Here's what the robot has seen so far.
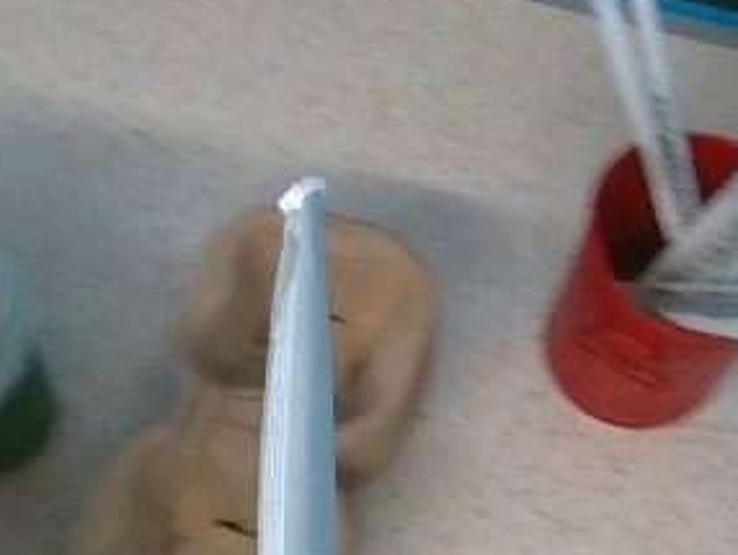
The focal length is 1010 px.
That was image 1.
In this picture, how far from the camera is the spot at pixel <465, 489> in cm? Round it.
50

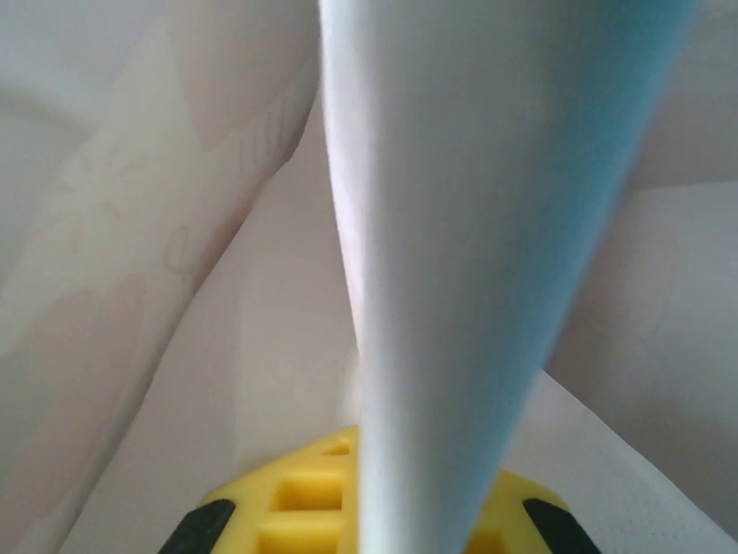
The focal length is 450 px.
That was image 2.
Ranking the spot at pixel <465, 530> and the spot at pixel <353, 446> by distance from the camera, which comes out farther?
spot at pixel <353, 446>

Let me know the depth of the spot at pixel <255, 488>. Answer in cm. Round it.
7

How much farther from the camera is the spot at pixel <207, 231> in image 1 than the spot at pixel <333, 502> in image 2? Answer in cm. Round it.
50

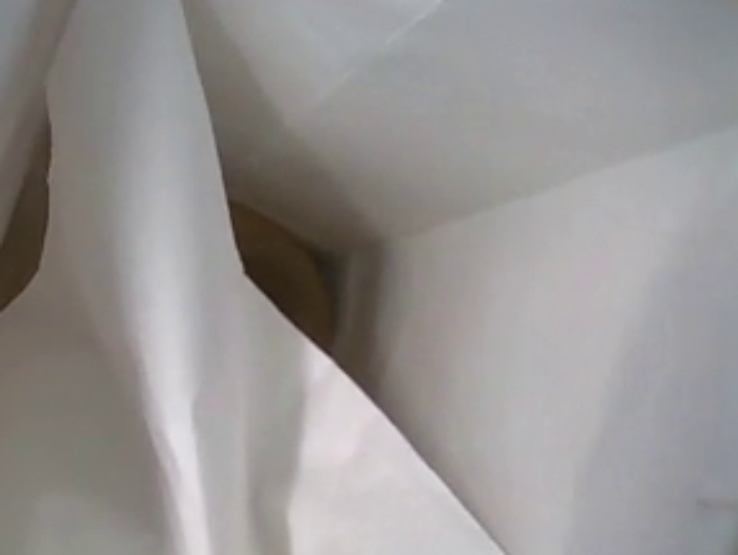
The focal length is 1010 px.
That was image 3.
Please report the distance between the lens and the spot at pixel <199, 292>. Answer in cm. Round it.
19

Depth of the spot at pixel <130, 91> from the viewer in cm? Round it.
18

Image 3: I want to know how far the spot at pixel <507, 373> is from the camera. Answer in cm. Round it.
21

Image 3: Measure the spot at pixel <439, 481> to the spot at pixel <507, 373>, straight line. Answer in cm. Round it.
3

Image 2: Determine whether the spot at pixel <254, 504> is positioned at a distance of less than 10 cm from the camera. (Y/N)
Y.

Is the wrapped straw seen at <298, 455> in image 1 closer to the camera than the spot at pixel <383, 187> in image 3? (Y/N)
Y.

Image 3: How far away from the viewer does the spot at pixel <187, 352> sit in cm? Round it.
19

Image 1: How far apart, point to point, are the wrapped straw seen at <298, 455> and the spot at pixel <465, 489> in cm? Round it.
39

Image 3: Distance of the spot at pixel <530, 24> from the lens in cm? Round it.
16

